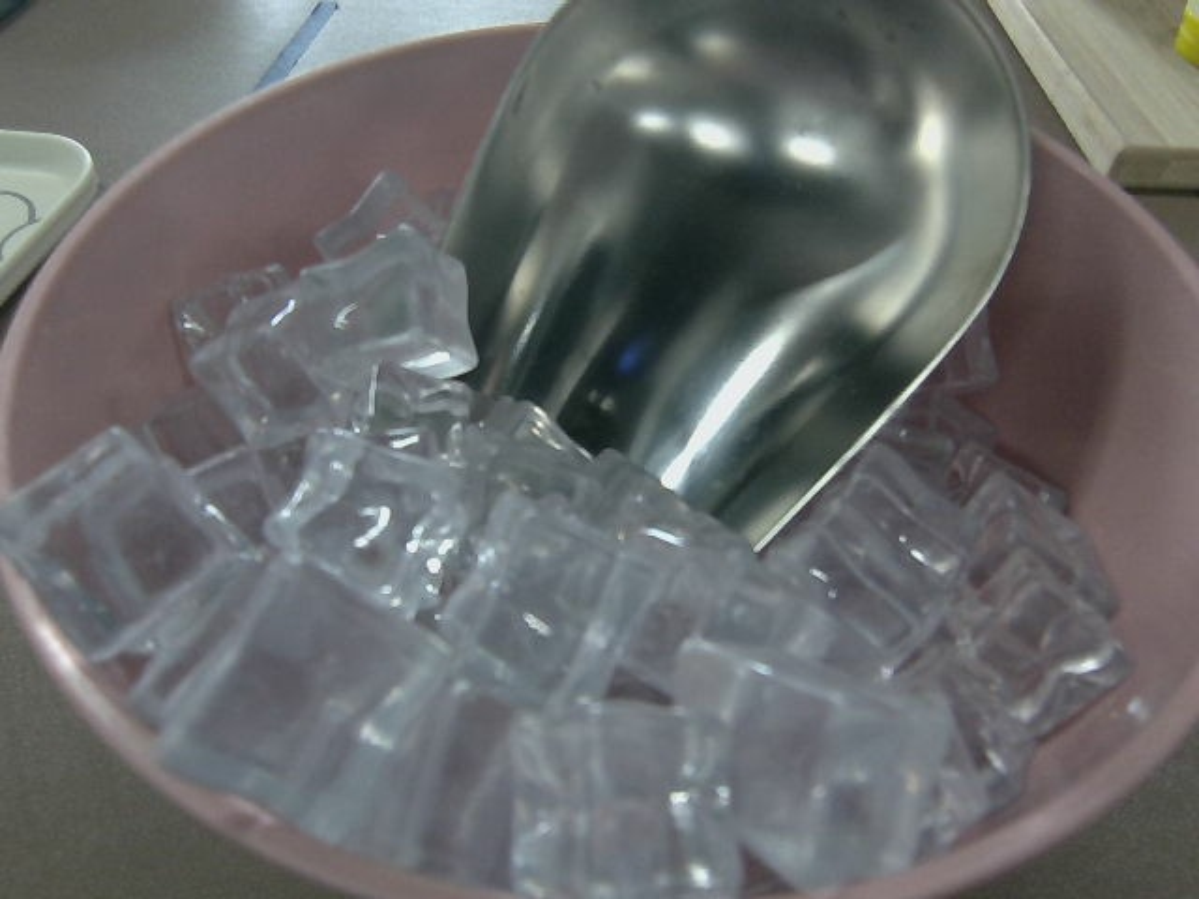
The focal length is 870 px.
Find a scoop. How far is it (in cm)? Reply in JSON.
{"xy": [739, 214], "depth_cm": 17.5}
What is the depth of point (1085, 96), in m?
0.365
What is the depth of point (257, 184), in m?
0.188
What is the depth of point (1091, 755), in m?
0.099
